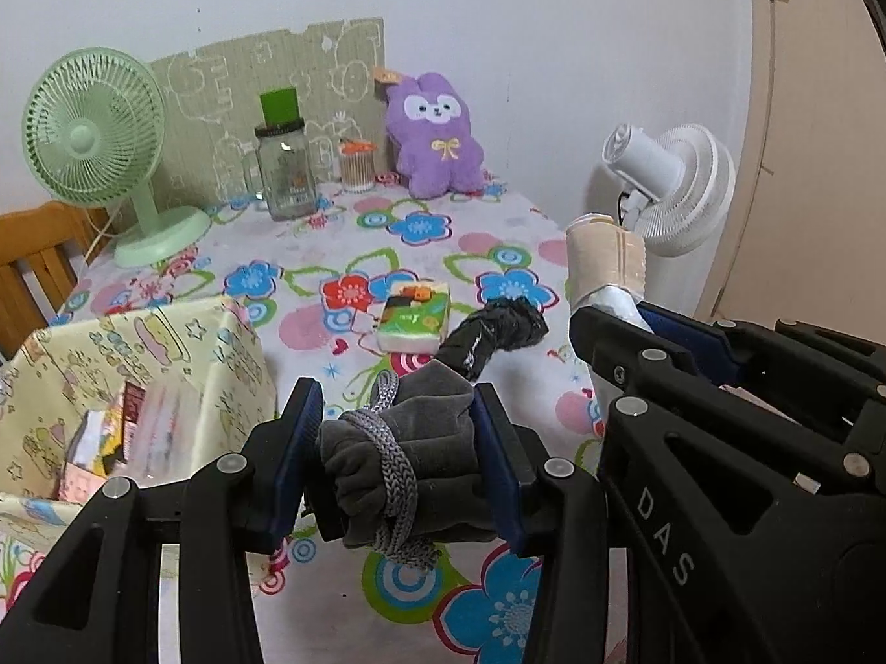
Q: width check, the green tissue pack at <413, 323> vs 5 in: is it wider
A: no
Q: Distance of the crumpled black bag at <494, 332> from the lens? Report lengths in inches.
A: 11.2 in
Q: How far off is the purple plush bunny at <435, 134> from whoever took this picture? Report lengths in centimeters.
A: 55.1 cm
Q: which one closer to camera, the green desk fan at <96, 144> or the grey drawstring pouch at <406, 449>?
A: the grey drawstring pouch
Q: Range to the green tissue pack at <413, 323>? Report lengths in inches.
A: 12.3 in
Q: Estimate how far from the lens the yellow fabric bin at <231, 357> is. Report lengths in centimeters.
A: 20.5 cm
